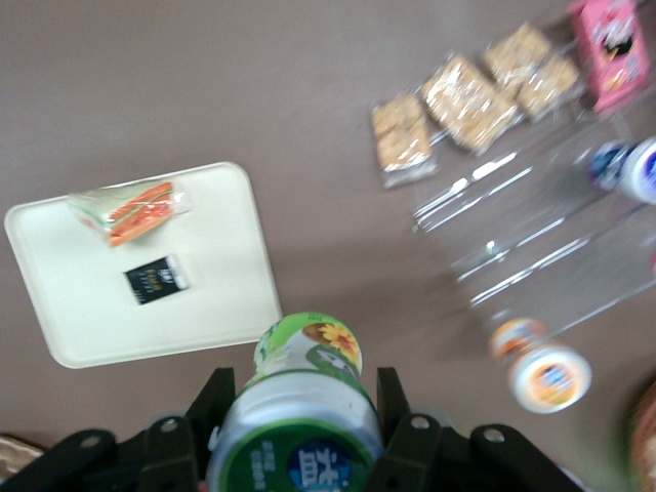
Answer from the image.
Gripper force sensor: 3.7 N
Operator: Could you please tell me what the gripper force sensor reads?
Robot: The gripper force sensor reads 3.7 N.
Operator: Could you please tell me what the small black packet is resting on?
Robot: The white tray
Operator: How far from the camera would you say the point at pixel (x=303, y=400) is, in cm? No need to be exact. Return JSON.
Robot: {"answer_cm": 11}
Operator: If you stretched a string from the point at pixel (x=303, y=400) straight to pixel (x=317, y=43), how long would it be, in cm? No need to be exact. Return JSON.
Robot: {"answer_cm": 50}
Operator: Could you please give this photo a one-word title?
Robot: Snacks
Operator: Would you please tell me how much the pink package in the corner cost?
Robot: I can't tell its price from the photo.
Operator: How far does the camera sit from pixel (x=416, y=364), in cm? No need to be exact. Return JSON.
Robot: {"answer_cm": 59}
